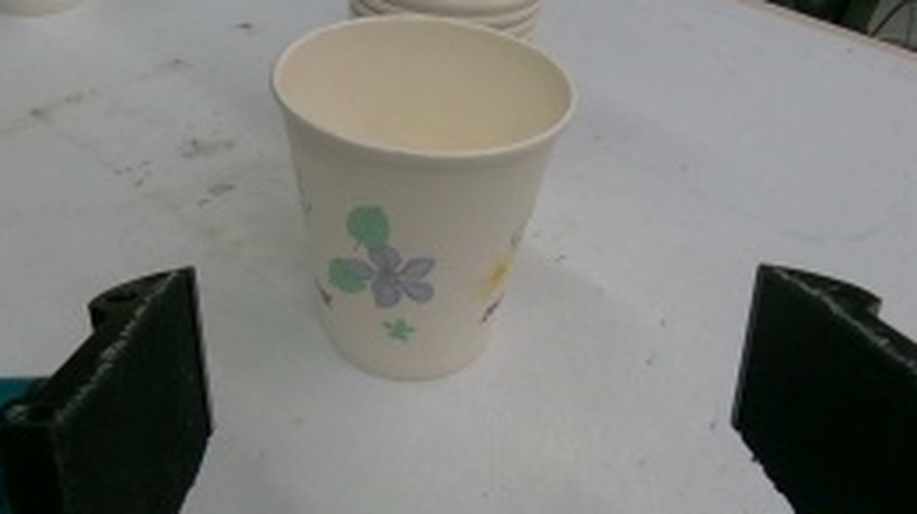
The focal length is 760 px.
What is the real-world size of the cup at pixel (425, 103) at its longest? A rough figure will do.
0.09 m.
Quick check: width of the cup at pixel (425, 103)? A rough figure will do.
0.06 m.
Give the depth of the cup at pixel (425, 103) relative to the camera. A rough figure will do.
0.22 m.
